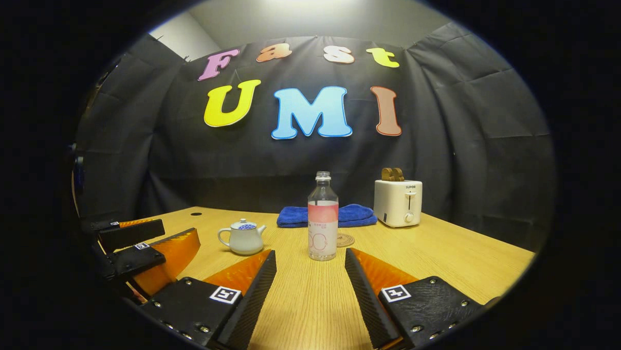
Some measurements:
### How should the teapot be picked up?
by its handle, gently and kept upright

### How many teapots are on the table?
There is one teapot on the table.

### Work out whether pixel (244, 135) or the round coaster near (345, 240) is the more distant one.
pixel (244, 135)

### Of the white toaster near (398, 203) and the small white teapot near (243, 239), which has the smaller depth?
small white teapot

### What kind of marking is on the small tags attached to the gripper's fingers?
black and white square pattern

